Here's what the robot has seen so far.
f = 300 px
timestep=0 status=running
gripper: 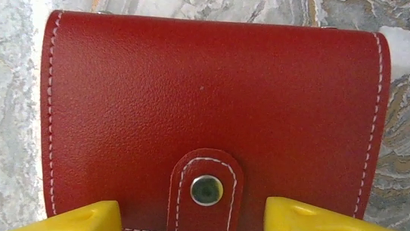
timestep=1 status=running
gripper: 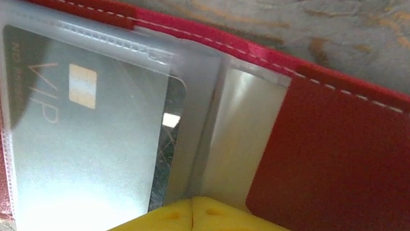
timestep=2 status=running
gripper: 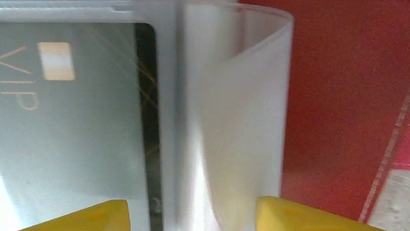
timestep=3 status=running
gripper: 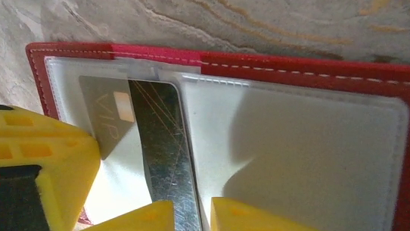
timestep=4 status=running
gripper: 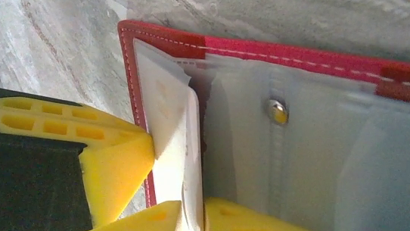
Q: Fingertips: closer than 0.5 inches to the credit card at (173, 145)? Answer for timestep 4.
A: No
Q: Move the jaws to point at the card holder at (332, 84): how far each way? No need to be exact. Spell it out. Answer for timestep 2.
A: Two inches right and one inch up
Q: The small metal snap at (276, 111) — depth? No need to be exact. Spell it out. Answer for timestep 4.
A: Three inches
